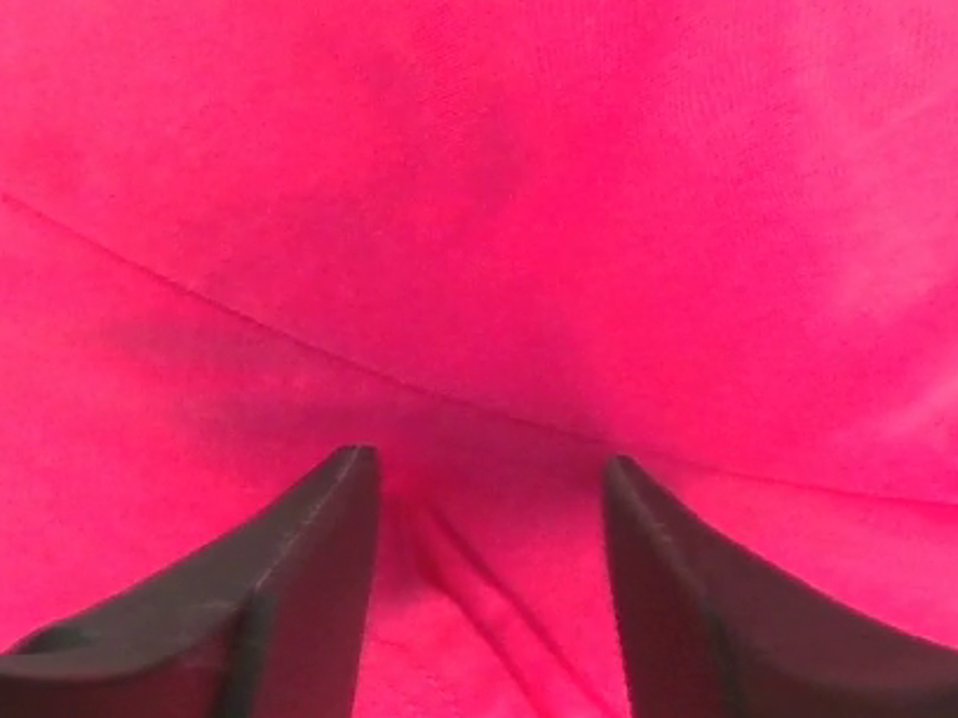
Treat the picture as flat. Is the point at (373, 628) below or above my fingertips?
Below.
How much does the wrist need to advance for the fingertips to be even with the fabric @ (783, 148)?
29 mm.
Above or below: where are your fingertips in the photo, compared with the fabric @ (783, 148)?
Below.
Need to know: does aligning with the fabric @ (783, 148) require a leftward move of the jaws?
No.
